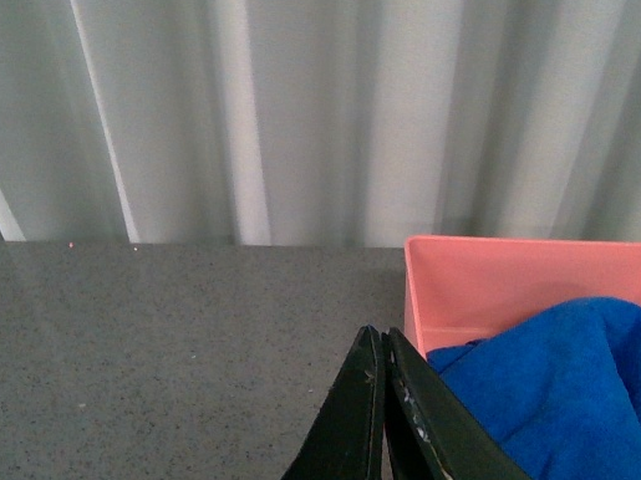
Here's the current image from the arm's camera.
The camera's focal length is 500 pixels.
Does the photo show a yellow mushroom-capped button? No
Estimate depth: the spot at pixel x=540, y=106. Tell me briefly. Maybe 517 millimetres.
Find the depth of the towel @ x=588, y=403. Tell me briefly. Looks like 325 millimetres.
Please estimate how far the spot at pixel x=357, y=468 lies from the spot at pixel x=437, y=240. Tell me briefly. My estimate is 406 millimetres.
